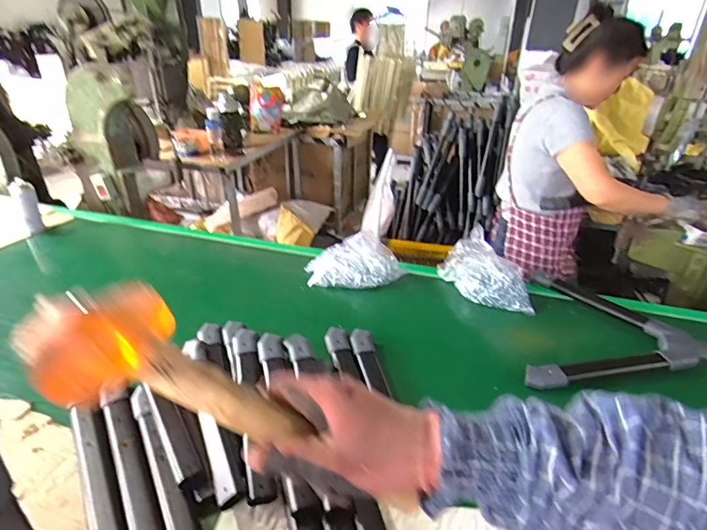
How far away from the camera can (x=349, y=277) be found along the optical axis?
1.21 m

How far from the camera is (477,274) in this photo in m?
1.15

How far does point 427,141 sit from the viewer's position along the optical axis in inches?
76.04

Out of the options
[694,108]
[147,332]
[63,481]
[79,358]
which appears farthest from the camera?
[694,108]

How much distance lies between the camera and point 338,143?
277.9cm

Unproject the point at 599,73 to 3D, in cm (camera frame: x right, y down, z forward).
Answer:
(75.2, -58.6, 130.6)

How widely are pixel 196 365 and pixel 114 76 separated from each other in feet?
5.75

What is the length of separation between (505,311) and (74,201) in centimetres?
222.7

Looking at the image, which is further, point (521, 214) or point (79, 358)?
point (521, 214)

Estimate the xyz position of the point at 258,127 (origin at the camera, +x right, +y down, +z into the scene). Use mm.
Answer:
(-592, -862, 2674)

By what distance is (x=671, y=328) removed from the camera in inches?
41.15

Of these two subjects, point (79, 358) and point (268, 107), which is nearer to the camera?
point (79, 358)

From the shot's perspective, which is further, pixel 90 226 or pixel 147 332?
pixel 90 226

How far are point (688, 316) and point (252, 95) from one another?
240.5cm

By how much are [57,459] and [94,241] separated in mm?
1043

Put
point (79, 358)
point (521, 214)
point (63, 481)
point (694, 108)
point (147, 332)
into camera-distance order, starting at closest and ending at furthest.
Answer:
1. point (79, 358)
2. point (147, 332)
3. point (63, 481)
4. point (694, 108)
5. point (521, 214)

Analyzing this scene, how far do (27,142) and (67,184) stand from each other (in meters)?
0.24

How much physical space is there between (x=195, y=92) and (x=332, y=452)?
2.71 meters

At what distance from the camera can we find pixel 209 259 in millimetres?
1487

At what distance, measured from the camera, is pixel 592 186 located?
3.890 feet

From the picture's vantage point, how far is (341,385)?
30.5 cm

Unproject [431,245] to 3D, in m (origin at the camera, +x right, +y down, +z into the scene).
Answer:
(0.353, -0.091, 1.943)

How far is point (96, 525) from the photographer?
2.052 feet
